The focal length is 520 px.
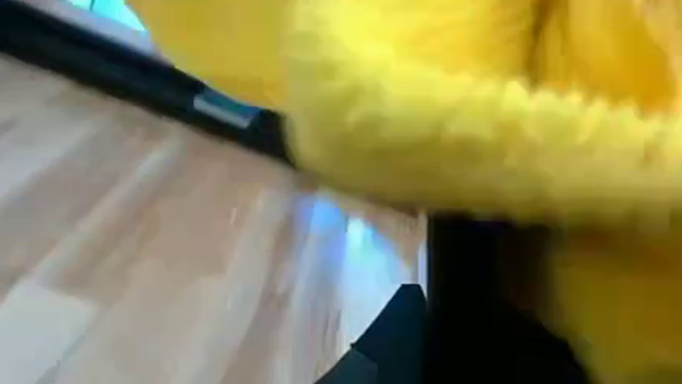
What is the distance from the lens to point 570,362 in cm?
6.7

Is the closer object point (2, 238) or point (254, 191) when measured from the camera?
point (2, 238)

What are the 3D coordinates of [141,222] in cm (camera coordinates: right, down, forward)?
(-12.3, 2.0, 33.3)

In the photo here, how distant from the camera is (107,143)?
0.387 meters

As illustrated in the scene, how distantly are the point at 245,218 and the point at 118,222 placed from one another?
0.083 metres

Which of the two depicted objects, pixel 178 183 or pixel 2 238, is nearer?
pixel 2 238

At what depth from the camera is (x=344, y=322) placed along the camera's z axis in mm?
326

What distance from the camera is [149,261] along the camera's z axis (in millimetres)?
309

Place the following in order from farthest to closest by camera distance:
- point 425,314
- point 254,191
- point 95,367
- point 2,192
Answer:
point 254,191 → point 2,192 → point 95,367 → point 425,314

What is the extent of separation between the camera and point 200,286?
307mm

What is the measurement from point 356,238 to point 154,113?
0.196 metres

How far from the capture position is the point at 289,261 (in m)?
0.355

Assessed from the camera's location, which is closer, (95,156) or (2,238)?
(2,238)

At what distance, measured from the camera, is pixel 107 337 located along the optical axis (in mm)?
260

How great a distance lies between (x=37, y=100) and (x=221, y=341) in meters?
0.244

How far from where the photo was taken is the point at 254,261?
34.2 cm

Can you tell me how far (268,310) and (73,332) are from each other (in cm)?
10.1

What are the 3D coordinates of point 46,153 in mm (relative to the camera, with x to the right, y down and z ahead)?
(-189, -25, 354)

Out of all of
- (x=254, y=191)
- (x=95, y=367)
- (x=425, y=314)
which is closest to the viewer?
(x=425, y=314)

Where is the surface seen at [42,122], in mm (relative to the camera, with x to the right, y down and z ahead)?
(-205, -47, 380)

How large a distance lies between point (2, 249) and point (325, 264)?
0.187 meters

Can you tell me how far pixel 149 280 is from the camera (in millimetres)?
299

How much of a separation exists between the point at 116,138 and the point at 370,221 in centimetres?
20.4
